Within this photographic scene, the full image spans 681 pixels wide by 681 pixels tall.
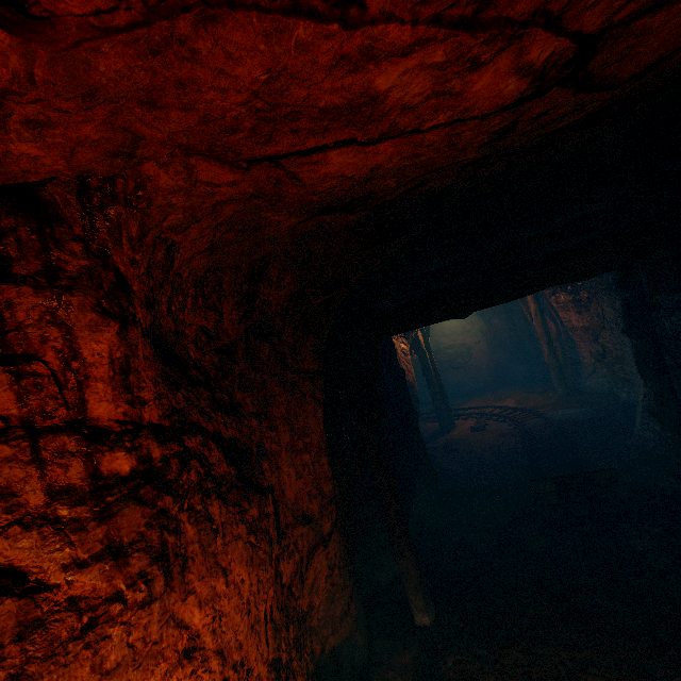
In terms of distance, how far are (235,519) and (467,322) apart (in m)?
15.2

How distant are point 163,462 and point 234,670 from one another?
1540 millimetres

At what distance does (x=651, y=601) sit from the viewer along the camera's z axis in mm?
3771

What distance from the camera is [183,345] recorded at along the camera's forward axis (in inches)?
93.5

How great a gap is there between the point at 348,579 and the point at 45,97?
4.90 meters

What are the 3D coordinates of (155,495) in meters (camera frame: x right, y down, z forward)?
(-0.96, 0.80, 1.77)

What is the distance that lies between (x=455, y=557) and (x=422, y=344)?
287 inches

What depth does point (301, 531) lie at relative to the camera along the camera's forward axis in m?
3.39

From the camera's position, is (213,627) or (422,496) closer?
(213,627)

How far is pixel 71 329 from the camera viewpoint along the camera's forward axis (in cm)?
129

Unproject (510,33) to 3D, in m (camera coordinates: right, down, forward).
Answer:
(0.52, -0.94, 1.04)

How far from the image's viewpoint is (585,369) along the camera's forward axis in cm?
1126

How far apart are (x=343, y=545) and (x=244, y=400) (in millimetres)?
2485

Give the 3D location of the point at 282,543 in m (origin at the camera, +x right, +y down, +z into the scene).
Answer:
(-0.53, 1.84, 3.09)

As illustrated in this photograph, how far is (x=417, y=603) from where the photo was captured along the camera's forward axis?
173 inches

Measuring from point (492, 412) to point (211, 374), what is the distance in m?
11.7

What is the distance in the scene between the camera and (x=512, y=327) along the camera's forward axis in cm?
1556

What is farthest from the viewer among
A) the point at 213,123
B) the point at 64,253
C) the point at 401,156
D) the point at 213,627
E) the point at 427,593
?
the point at 427,593

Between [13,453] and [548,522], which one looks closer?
[13,453]

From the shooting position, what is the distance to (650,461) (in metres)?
6.42

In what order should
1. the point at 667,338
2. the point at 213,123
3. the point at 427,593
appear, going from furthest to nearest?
the point at 667,338 > the point at 427,593 > the point at 213,123

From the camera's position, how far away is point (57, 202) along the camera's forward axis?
1.27 m

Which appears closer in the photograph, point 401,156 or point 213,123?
point 213,123
